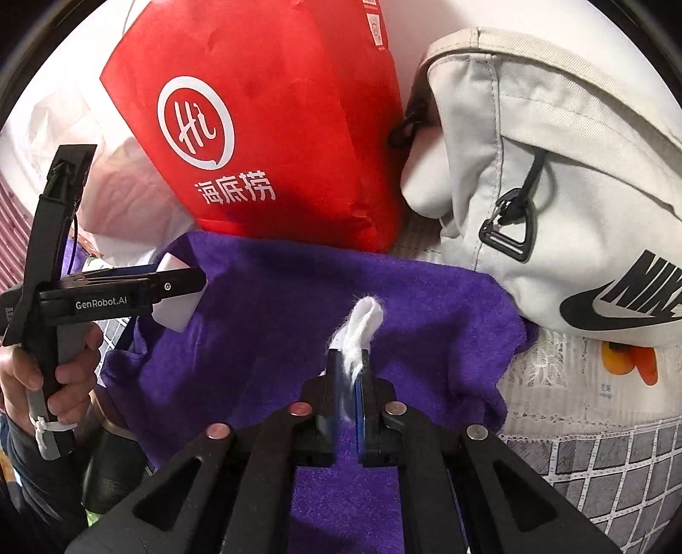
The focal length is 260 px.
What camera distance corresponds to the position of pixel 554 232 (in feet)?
0.34

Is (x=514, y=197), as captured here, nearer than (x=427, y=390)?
Yes

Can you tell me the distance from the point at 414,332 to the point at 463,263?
0.06 meters

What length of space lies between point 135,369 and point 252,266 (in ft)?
0.60

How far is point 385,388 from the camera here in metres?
0.09

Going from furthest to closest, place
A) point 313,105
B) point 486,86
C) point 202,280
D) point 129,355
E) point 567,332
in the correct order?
1. point 129,355
2. point 202,280
3. point 567,332
4. point 313,105
5. point 486,86

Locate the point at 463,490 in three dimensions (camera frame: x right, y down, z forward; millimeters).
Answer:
(32, 55, 51)

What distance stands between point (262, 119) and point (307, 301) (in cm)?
14.0

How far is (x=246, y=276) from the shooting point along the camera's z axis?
9.51 inches

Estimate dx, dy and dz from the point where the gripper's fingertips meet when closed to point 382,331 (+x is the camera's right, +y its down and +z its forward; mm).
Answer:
(24, -8, 49)

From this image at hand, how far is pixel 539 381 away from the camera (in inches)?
5.29

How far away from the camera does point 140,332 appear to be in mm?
218

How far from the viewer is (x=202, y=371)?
197mm

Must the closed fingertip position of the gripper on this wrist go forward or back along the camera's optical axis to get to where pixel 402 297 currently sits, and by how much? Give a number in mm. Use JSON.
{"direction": "forward", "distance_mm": 47}

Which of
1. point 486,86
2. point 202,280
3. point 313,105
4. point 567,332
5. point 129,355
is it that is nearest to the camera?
point 486,86

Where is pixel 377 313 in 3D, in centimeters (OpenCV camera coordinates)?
(1.5, 1.2, 12.9)

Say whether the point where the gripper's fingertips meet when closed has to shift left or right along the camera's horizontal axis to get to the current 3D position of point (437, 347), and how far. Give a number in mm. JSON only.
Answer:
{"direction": "right", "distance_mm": 57}

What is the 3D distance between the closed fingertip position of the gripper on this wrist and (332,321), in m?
0.07

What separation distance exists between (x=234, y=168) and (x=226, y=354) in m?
0.15

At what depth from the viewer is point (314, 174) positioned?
152mm

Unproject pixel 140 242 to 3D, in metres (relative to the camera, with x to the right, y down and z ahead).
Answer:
(-0.258, -0.060, 0.252)

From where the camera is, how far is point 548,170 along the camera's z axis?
90mm

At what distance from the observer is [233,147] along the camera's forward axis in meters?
0.15

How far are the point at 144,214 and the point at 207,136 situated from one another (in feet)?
0.57

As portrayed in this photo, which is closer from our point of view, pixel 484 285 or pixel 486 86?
pixel 486 86

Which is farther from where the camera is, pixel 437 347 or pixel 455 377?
pixel 437 347

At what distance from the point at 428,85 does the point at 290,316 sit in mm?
197
